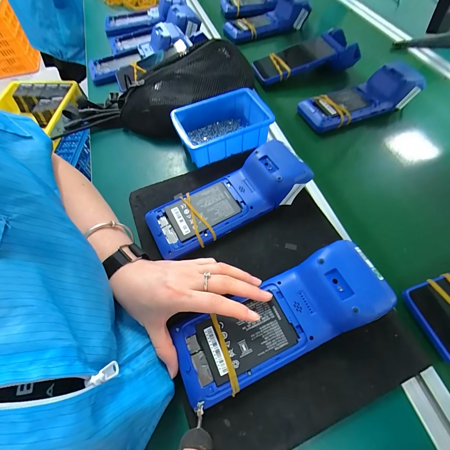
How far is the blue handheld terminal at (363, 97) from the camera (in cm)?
45.2
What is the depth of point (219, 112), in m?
0.371
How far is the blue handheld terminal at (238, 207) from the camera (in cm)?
32.0
